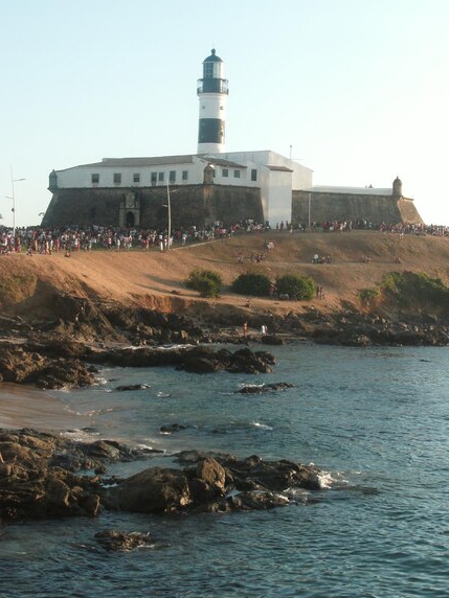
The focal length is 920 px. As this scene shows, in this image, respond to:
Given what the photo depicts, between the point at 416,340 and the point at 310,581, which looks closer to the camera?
the point at 310,581

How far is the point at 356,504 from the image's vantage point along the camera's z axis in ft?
68.4

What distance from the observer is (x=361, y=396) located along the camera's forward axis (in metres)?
37.8

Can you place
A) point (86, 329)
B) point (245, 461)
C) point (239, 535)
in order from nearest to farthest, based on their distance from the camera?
point (239, 535) < point (245, 461) < point (86, 329)

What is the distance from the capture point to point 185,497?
19.9 m

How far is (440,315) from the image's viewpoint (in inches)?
2869

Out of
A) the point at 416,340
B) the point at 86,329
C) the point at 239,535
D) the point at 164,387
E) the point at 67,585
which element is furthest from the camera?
the point at 416,340

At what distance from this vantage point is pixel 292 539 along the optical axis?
18.3 m

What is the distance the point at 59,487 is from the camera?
19.1 m

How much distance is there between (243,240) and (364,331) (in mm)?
19634

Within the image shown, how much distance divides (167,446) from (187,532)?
7.24 metres

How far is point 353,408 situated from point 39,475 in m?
17.5

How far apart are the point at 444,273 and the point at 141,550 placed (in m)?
65.7

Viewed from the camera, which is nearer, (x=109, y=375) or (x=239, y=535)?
(x=239, y=535)

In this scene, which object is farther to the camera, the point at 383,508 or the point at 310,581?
the point at 383,508

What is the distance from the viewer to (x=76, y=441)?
81.7ft

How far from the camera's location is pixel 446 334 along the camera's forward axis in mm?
65116

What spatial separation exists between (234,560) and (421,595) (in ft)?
11.1

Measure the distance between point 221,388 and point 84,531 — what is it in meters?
20.3

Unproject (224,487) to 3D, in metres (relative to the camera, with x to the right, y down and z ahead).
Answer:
(0.00, 4.27, 20.80)

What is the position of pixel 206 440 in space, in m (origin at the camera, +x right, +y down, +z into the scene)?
(-0.52, 4.16, 26.97)

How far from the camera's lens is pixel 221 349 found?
46219 millimetres

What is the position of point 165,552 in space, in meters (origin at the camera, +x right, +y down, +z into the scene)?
(-1.09, 4.72, 17.13)
